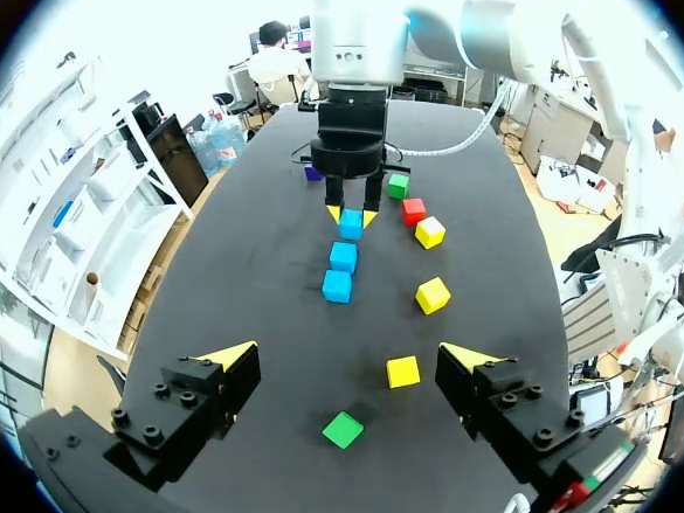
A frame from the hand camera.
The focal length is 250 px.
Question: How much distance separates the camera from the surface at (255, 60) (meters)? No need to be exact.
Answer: 1.46m.

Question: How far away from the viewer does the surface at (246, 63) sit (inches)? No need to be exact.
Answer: 79in.

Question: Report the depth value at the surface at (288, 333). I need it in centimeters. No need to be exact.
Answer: 30cm.

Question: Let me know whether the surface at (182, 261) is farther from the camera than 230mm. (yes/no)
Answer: Yes.

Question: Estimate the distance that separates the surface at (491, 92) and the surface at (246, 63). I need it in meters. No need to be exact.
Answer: 2.75m.

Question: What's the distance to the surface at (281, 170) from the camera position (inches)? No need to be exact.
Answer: 20in.

